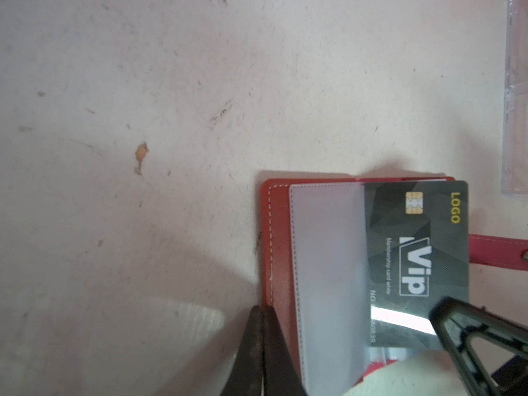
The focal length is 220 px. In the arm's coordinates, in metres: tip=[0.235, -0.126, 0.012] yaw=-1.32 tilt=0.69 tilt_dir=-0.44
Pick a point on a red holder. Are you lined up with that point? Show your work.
Red holder: at (280, 240)
Going straight down, the gripper lands at: (258, 316)
Error right in the image ≈ 0.005 m
Error up in the image ≈ 0.033 m
Image right, in the arm's axes = (cos(yaw), sin(yaw)) = (cos(-1.32), sin(-1.32)) = (0.248, -0.969)
Image up, in the arm's axes = (-sin(yaw), cos(yaw)) = (0.969, 0.248)
Move = error right · image right + error up · image up = 0.005 · (0.248, -0.969) + 0.033 · (0.969, 0.248) = (0.033, 0.003) m
New position = tip + move = (0.235, -0.126) + (0.033, 0.003) = (0.268, -0.123) m
Length of the move = √(0.033² + 0.003²) = 0.033 m
Lined up (within 0.02 m)? 0.033 ≥ 0.02, so no
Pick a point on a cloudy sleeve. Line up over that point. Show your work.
Cloudy sleeve: at (327, 274)
Going straight down, the gripper lands at: (258, 316)
Error right in the image ≈ 0.029 m
Error up in the image ≈ 0.016 m
Image right, in the arm's axes = (cos(yaw), sin(yaw)) = (cos(-1.32), sin(-1.32)) = (0.248, -0.969)
Image up, in the arm's axes = (-sin(yaw), cos(yaw)) = (0.969, 0.248)
Move = error right · image right + error up · image up = 0.029 · (0.248, -0.969) + 0.016 · (0.969, 0.248) = (0.023, -0.024) m
New position = tip + move = (0.235, -0.126) + (0.023, -0.024) = (0.258, -0.150) m
Length of the move = √(0.023² + (-0.024)²) = 0.033 m
Lined up already (within 0.02 m)? 0.033 ≥ 0.02, so no
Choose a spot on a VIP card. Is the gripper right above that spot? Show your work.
VIP card: at (423, 240)
Going straight down, the gripper lands at: (258, 316)
Error right in the image ≈ 0.087 m
Error up in the image ≈ 0.028 m
Image right, in the arm's axes = (cos(yaw), sin(yaw)) = (cos(-1.32), sin(-1.32)) = (0.248, -0.969)
Image up, in the arm's axes = (-sin(yaw), cos(yaw)) = (0.969, 0.248)
Move = error right · image right + error up · image up = 0.087 · (0.248, -0.969) + 0.028 · (0.969, 0.248) = (0.049, -0.077) m
New position = tip + move = (0.235, -0.126) + (0.049, -0.077) = (0.284, -0.203) m
Length of the move = √(0.049² + (-0.077)²) = 0.091 m
Lined up (within 0.02 m)? 0.091 ≥ 0.02, so no
